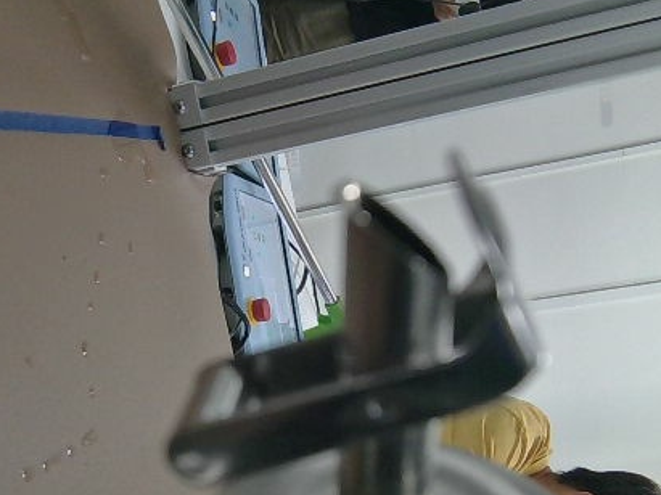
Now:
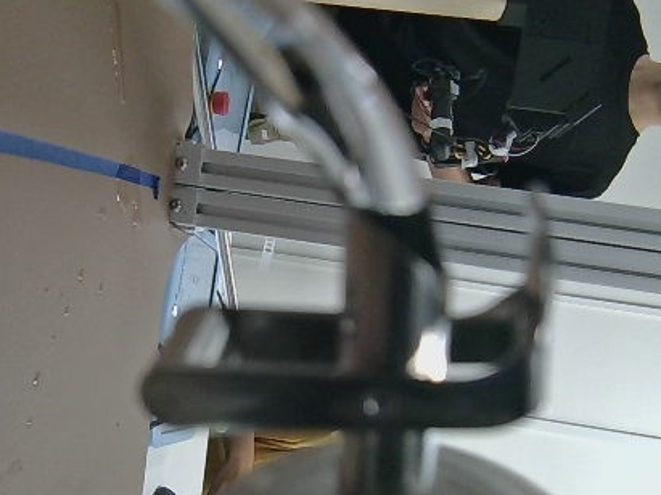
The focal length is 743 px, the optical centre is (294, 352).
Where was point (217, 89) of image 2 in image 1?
[219, 39]
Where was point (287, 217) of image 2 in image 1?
[298, 122]
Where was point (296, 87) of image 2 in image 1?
moved
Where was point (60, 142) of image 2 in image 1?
[26, 108]
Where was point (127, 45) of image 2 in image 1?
out of view
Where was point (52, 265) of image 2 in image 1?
[62, 234]
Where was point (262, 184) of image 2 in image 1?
[263, 97]
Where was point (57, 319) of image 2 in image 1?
[88, 286]
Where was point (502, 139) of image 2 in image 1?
out of view
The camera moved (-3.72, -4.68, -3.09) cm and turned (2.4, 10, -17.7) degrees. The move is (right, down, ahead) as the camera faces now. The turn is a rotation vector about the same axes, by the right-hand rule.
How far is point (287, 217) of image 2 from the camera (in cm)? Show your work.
In image 1: (298, 122)
Lens distortion: small
Corrected for the turn = (298, 122) rotated by (-2.4, -10, 17.7) degrees = (235, 146)
Parallax in y = 146 - 217 = -71 px
Pixels from centre = 146 - 352 = -206 px
Depth = (focal length · move down - pixels from centre · move ahead) / parallax = (743 · (-4.68) - (-206) · (-3.09)) / (-71) = (-3477.24 - 636.54) / (-71) = -4113.78 / (-71) = 57.9 cm
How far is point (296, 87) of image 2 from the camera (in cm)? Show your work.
In image 1: it moved, so can't triangulate
Estimated depth ≈ 14.9 cm
